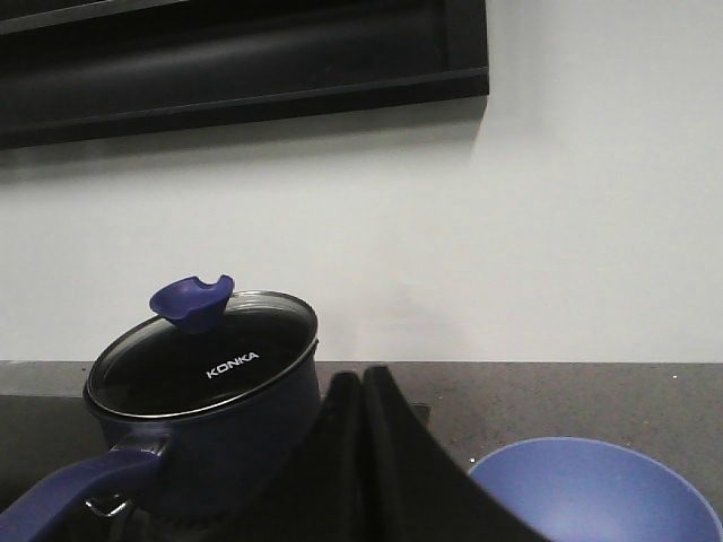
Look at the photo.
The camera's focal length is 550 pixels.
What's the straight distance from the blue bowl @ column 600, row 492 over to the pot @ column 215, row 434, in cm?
approximately 26.6 centimeters
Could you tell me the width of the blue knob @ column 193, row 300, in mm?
approximately 57 millimeters
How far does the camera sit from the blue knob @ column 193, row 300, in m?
approximately 0.412 meters
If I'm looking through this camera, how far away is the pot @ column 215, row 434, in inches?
approximately 14.0 inches
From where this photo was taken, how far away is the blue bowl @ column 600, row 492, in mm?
approximately 387 millimeters
